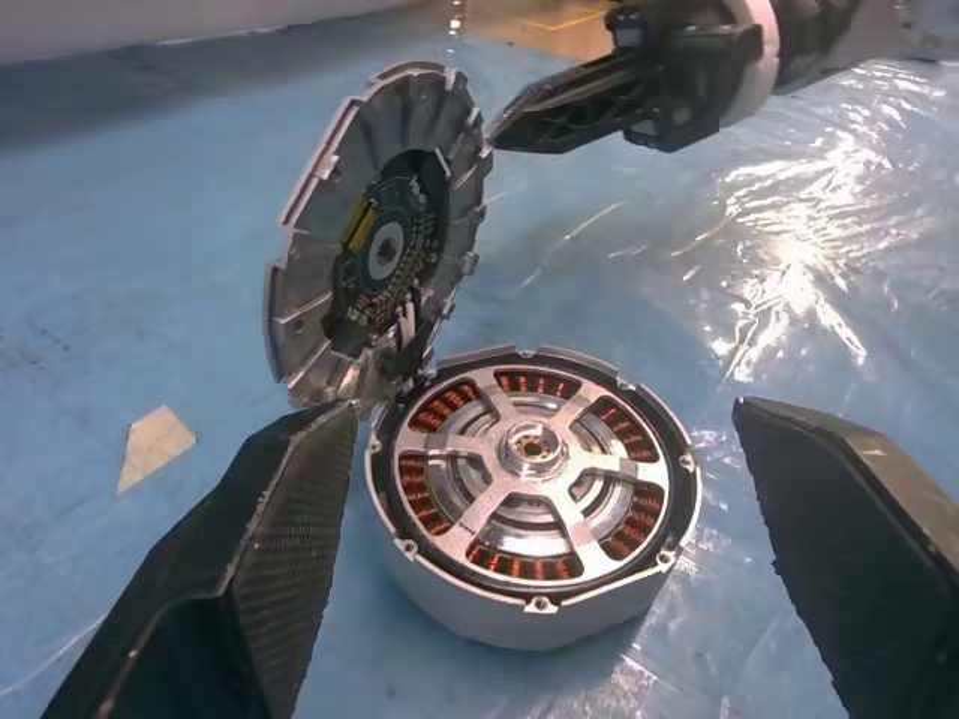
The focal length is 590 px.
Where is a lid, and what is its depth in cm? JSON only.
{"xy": [381, 217], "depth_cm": 14.0}
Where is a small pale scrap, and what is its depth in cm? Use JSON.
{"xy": [158, 438], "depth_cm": 20.2}
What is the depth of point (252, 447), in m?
0.08
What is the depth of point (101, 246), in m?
0.30
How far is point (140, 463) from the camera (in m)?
0.19
